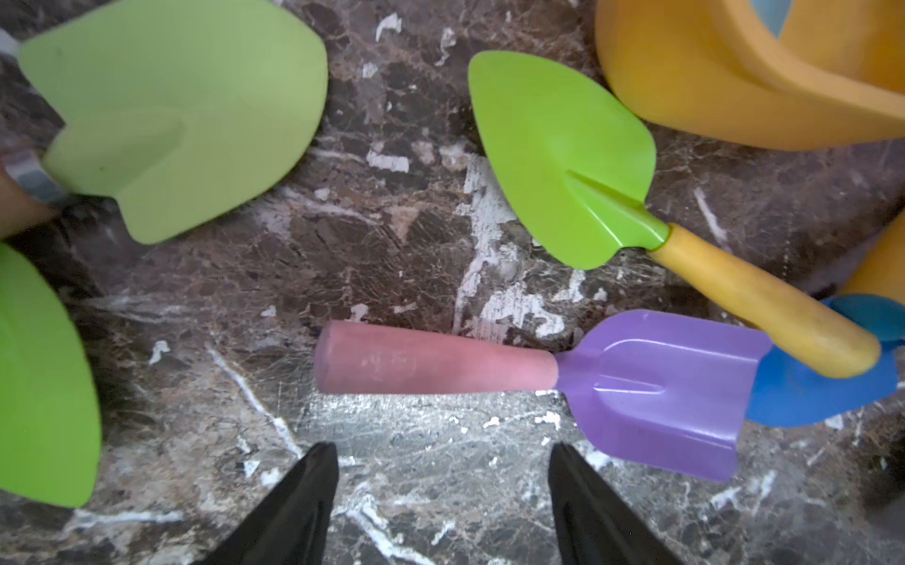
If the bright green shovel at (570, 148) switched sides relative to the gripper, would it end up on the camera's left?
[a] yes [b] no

[a] yes

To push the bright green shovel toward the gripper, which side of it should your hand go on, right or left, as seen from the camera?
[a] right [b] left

[a] right

